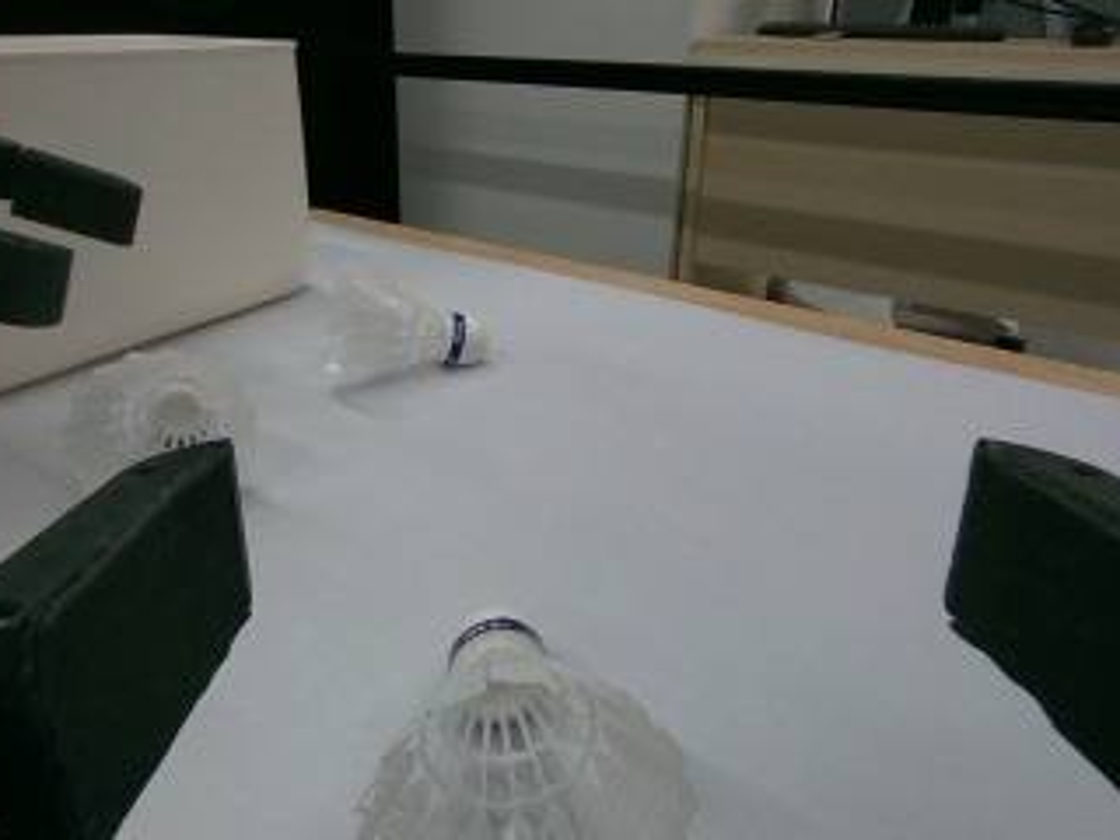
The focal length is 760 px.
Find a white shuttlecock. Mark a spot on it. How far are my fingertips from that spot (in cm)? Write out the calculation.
Where the fingertips would meet: pixel (587, 463), depth ~ 11.2 cm
White shuttlecock: pixel (155, 407), depth ~ 27.2 cm
Ahead = object depth - fingertip depth = 27.2 - 11.2 = 16.0 cm
Right of the fingertips ~ -14.2 cm
Down from the fingertips ~ -1.1 cm
Total distance = sqrt(ahead**2 + right**2 + down**2) = sqrt(16.0**2 + (-14.2)**2 + (-1.1)**2) = 21.4 cm
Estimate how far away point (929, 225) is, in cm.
133.5
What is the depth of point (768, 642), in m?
0.221
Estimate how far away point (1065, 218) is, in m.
1.218
